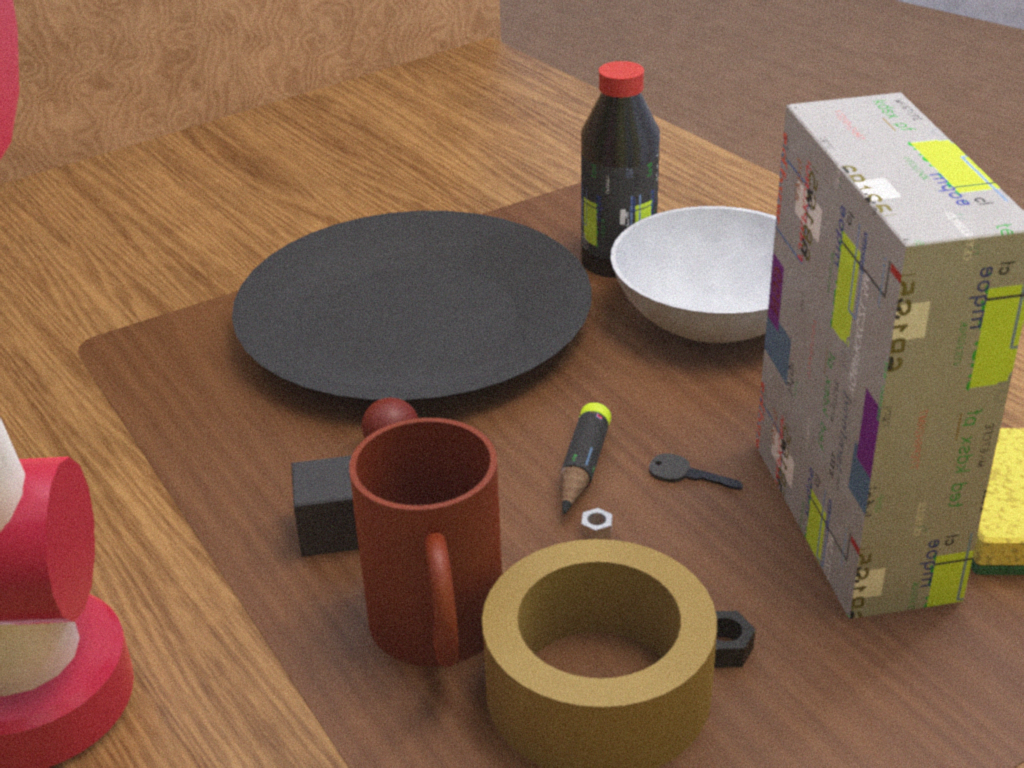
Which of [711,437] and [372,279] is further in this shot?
[372,279]

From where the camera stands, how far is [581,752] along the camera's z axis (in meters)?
0.62

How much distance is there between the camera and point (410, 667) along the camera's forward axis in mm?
687

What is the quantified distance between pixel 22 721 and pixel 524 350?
1.291 ft

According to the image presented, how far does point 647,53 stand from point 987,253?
3.23 meters

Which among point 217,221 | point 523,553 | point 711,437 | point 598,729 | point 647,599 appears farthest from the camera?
point 217,221

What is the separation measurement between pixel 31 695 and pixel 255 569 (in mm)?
147

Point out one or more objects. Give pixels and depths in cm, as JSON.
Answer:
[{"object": "mug", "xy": [427, 537], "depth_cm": 63.5}, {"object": "marker", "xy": [583, 452], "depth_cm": 79.4}]

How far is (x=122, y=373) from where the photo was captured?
2.975 ft

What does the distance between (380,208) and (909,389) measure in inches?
22.05

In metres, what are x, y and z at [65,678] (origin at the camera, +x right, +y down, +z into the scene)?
(-0.207, 0.136, 0.642)

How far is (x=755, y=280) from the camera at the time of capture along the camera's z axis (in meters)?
0.96

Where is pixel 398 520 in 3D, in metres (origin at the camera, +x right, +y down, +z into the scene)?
(-0.052, 0.062, 0.634)

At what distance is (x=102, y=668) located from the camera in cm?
64.7

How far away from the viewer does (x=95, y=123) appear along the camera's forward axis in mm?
1167

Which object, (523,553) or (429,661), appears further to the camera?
(523,553)

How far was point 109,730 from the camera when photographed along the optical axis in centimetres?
66.1

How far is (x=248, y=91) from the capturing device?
124.1 cm
